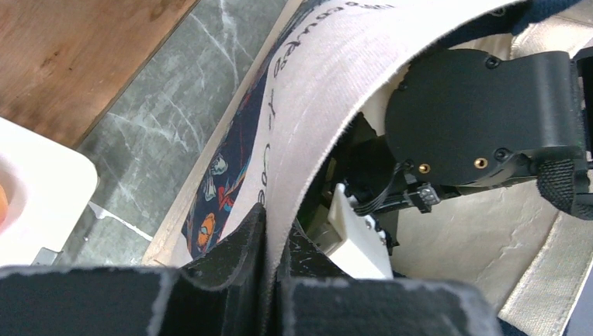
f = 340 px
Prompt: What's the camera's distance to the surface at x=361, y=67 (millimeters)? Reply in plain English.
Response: From where the picture was taken, the surface at x=361, y=67 is about 93 millimeters away.

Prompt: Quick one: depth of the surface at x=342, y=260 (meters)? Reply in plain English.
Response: Measured from the camera, the surface at x=342, y=260 is 0.184 meters away.

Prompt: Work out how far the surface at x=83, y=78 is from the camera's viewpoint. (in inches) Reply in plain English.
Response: The camera sees the surface at x=83, y=78 at a depth of 11.8 inches.

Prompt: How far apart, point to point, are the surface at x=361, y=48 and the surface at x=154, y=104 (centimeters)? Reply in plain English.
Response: The distance of the surface at x=361, y=48 from the surface at x=154, y=104 is about 28.0 centimeters.

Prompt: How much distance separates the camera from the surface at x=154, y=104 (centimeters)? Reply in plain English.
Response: In camera coordinates, the surface at x=154, y=104 has a depth of 32.8 centimeters.

